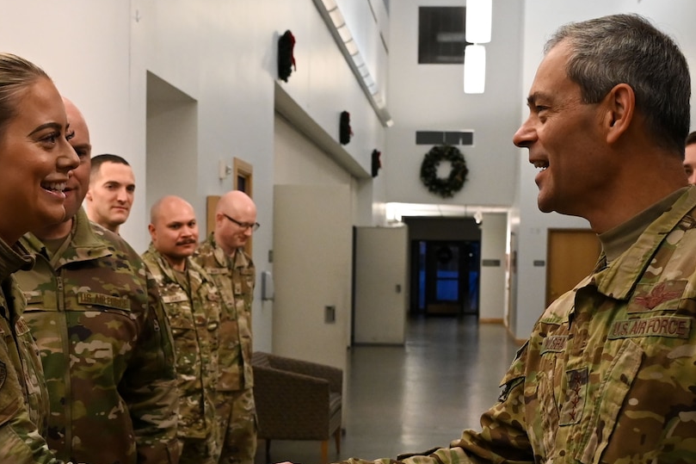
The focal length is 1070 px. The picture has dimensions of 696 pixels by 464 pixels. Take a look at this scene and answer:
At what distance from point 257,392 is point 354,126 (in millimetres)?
10500

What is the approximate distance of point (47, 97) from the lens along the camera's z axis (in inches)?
73.7

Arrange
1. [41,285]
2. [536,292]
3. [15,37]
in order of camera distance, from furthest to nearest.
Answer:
[536,292], [15,37], [41,285]

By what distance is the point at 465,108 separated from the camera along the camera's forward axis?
74.8ft

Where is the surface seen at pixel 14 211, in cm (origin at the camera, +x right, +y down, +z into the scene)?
(-55, -3, 183)

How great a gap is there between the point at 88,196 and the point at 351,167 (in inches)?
545

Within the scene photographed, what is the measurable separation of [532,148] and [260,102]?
847 cm

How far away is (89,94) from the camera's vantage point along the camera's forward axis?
5461mm

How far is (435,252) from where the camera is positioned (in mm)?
29250

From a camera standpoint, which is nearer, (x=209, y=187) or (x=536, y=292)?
(x=209, y=187)

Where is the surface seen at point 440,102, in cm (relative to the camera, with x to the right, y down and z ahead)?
(196, -268, 2284)

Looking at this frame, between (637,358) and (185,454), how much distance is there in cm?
347

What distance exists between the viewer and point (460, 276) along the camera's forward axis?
29379 mm

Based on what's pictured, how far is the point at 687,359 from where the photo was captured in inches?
58.0

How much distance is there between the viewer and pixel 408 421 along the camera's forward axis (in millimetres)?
9726

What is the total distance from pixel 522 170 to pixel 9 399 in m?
19.5

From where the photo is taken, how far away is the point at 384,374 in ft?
45.2

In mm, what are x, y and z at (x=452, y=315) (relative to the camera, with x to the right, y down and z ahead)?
(2867, 2283, 28989)

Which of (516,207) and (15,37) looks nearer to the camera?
(15,37)

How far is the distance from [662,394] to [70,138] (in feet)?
4.01

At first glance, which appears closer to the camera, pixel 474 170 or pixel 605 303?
pixel 605 303

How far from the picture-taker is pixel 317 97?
13.5 metres

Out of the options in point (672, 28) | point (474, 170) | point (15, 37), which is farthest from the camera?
point (474, 170)
